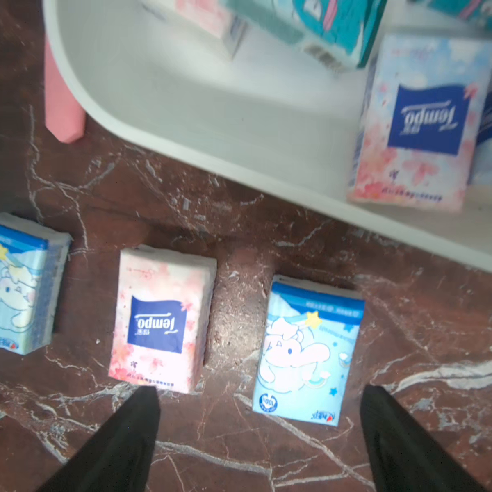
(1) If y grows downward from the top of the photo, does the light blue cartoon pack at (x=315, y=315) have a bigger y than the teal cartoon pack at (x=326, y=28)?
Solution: yes
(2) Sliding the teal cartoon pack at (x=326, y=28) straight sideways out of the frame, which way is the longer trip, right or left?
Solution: left
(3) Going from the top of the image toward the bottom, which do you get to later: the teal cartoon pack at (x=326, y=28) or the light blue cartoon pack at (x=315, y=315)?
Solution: the light blue cartoon pack
